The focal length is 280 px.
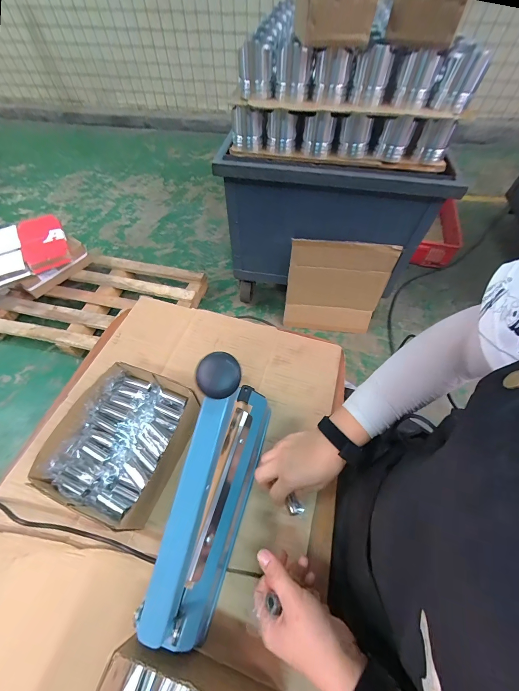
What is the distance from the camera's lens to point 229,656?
0.34 meters

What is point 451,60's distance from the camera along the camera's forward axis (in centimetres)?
62.1

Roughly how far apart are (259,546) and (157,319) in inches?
17.90

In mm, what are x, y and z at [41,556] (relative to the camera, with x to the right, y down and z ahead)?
(-296, 287, 381)

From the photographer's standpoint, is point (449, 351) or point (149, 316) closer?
point (449, 351)

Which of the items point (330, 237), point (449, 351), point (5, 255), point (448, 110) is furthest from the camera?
point (5, 255)

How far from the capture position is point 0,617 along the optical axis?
35.6 cm

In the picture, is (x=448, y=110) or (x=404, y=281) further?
(x=404, y=281)

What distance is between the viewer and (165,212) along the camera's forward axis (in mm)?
1829

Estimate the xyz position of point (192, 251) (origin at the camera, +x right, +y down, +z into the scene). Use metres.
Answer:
(-0.392, -0.548, 1.609)

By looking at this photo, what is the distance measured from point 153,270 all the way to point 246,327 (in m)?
0.94

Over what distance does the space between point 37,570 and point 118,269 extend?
1.29m

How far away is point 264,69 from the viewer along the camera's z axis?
74.1cm

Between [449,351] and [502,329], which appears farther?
[449,351]

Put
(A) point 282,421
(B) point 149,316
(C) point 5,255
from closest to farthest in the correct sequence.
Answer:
1. (A) point 282,421
2. (B) point 149,316
3. (C) point 5,255

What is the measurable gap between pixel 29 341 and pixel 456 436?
1.55 meters

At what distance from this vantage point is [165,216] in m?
1.80

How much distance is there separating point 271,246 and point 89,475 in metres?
0.95

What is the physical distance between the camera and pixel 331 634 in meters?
0.27

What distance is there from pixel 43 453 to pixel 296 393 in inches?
15.58

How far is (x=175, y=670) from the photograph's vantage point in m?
0.28

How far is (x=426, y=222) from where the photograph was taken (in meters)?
0.89

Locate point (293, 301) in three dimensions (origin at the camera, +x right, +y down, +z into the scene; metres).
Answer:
(0.149, -0.196, 1.208)
